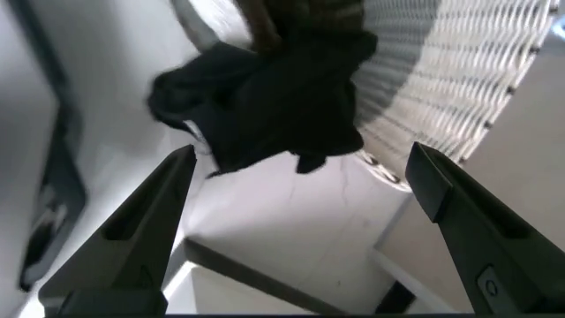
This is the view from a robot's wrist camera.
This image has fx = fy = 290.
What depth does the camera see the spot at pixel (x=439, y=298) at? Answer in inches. approx. 29.6 inches
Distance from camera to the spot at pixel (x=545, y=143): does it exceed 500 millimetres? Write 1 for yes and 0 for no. 1
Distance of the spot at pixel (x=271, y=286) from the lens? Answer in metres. approx. 0.801 metres
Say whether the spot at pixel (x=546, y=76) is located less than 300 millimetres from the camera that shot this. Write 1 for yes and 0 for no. 0
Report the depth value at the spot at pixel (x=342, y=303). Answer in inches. approx. 38.5 inches
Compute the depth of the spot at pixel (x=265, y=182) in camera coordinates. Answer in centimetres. approx. 74.0 centimetres
